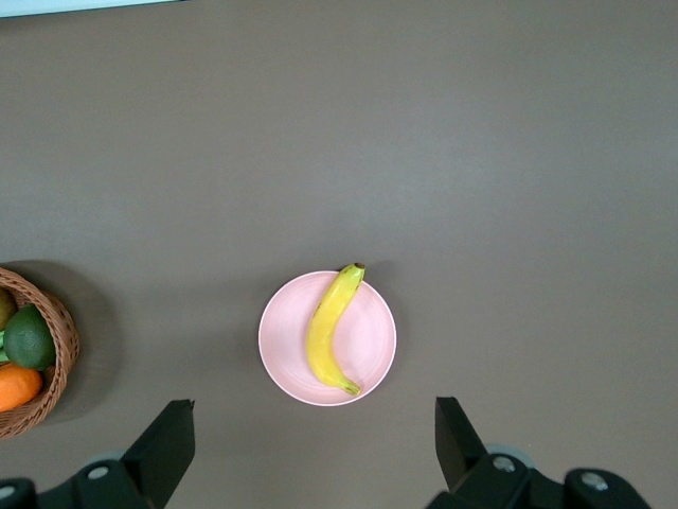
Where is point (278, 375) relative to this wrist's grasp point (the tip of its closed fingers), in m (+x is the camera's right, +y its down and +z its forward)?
(-0.081, 0.114, 0.430)

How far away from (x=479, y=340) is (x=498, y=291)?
0.079 metres

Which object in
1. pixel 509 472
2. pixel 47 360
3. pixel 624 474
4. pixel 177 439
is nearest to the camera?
pixel 509 472

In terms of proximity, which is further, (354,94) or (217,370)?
(217,370)

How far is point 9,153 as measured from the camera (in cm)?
58.9

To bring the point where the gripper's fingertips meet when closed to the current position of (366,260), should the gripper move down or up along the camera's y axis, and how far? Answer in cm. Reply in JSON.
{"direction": "up", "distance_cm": 5.4}

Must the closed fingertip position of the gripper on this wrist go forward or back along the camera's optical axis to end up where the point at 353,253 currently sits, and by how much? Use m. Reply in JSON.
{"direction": "forward", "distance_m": 0.432}

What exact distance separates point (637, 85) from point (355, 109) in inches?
15.56

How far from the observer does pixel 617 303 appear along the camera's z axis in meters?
0.596

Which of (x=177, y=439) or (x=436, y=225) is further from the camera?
(x=436, y=225)

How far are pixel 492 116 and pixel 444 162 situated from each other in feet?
0.304

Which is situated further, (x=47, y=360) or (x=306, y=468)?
(x=306, y=468)

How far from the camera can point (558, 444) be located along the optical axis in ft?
2.020

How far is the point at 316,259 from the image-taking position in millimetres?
597

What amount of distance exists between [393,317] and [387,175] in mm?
206

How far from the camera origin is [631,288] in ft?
1.947

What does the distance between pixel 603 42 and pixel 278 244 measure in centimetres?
53.5

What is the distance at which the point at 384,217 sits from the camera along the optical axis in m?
0.590

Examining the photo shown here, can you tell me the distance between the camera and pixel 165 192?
1.938ft

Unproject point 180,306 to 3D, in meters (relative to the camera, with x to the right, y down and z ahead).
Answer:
(-0.239, 0.075, 0.606)

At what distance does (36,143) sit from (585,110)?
78.6 cm

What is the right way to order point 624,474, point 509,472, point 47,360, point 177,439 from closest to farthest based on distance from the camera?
point 509,472, point 177,439, point 47,360, point 624,474

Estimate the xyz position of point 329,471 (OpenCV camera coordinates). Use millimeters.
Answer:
(-18, 330, 625)

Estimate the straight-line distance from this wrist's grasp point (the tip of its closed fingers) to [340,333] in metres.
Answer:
0.440

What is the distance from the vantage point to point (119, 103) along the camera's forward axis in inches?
22.85

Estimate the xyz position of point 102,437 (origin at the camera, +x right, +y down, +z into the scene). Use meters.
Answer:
(-0.369, 0.279, 0.625)

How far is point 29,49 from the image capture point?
1.888 feet
